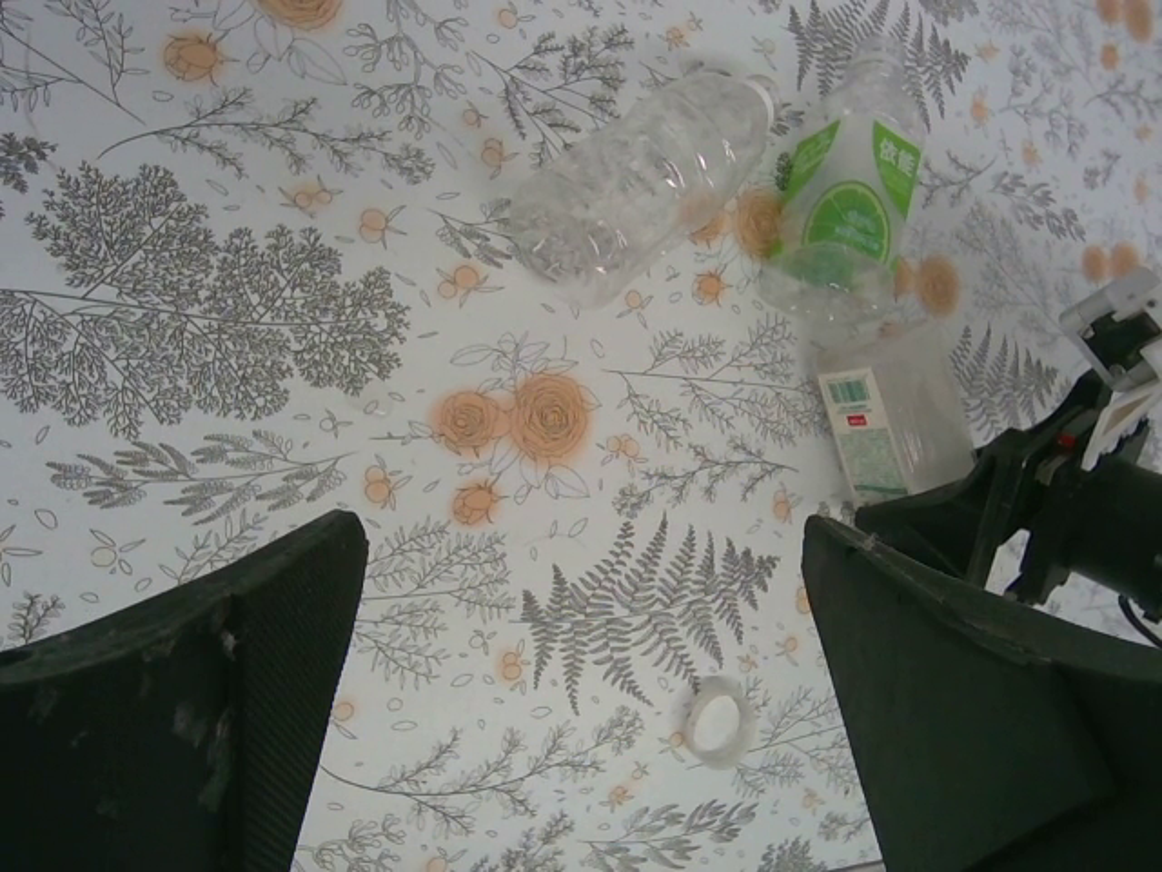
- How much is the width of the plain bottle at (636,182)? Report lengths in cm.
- I'd put it at 7.1 cm.
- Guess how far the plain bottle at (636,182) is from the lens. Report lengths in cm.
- Estimated at 36.2 cm.
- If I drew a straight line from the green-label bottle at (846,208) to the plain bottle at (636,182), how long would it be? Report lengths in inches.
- It comes to 4.3 in.
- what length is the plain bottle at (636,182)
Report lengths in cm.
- 14.9 cm, roughly.
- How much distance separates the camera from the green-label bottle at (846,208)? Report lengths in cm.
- 36.3 cm.
